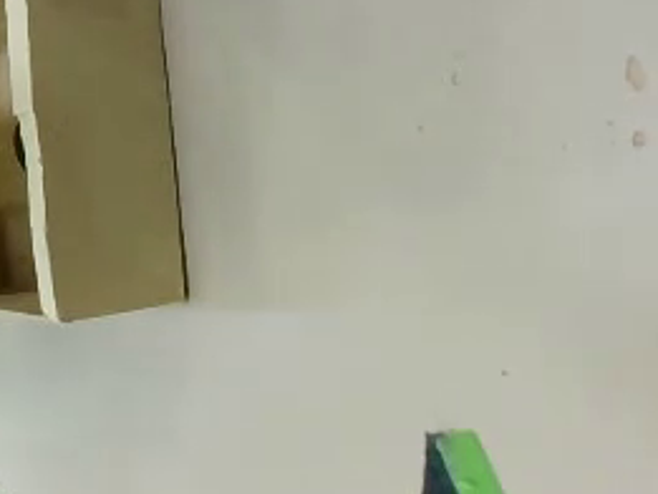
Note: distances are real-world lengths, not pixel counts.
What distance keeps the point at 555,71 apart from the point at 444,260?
9.2 centimetres

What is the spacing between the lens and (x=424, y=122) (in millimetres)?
367

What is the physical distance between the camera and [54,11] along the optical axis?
436mm

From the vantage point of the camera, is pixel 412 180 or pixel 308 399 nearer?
pixel 412 180

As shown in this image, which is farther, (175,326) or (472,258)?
(175,326)

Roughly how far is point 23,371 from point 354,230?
37.1 cm

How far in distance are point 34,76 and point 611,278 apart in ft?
0.95

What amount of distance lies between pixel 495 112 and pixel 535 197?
3.6cm

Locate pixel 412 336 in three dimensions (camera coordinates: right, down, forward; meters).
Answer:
(0.036, 0.038, 0.387)

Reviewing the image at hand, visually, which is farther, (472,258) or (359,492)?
(359,492)

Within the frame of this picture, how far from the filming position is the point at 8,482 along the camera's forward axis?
0.72 meters

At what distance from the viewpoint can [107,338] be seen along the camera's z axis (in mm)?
567

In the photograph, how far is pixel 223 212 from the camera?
467 millimetres

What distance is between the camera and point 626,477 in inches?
12.64

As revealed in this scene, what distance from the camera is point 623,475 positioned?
32.2 centimetres

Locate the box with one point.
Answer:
(74, 134)

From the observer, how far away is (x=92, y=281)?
460mm

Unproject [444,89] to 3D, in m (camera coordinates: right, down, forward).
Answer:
(0.047, -0.062, 0.358)
